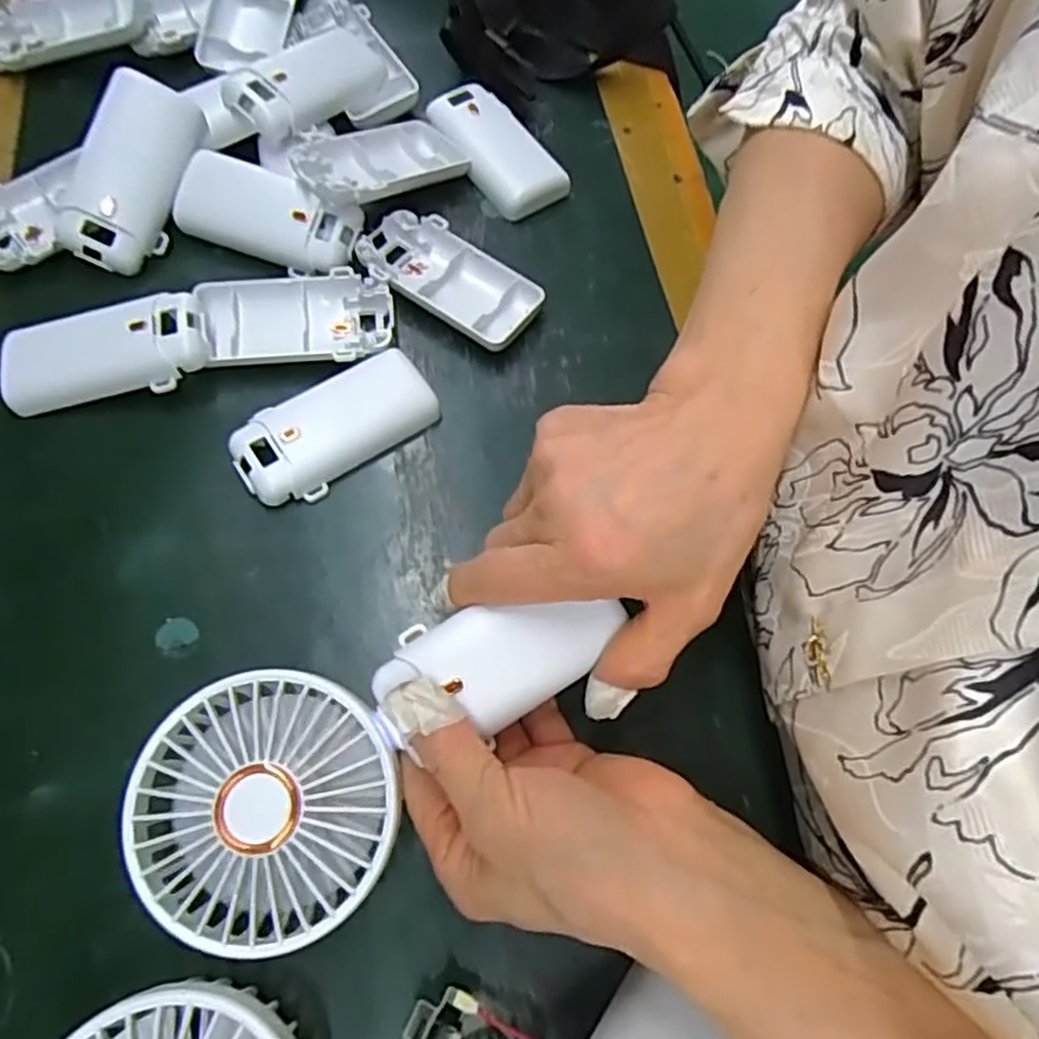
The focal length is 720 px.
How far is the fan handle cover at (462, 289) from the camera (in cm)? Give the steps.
Edges: (375, 228), (527, 326)
Actual span ≈ 9.3 cm
Apparent span = sqrt((527 - 375)^2 + (326 - 228)^2) = 181 px
Distance from the camera = focal length * actual span / apparent span = 720 * 9.3 / 181 = 37.0 cm
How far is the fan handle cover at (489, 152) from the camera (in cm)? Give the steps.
Edges: (445, 93), (547, 206)
Actual span ≈ 8.5 cm
Apparent span = sqrt((547 - 445)^2 + (206 - 93)^2) = 152 px
Distance from the camera = focal length * actual span / apparent span = 720 * 8.5 / 152 = 40.3 cm
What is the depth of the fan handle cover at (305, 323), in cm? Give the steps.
Edges: (202, 331), (394, 311)
Actual span ≈ 9.5 cm
Apparent span = sqrt((394 - 202)^2 + (331 - 311)^2) = 193 px
Distance from the camera = focal length * actual span / apparent span = 720 * 9.5 / 193 = 35.4 cm
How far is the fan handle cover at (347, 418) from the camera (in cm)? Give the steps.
Edges: (241, 478), (429, 384)
Actual span ≈ 9.7 cm
Apparent span = sqrt((429 - 241)^2 + (478 - 384)^2) = 210 px
Distance from the camera = focal length * actual span / apparent span = 720 * 9.7 / 210 = 33.3 cm
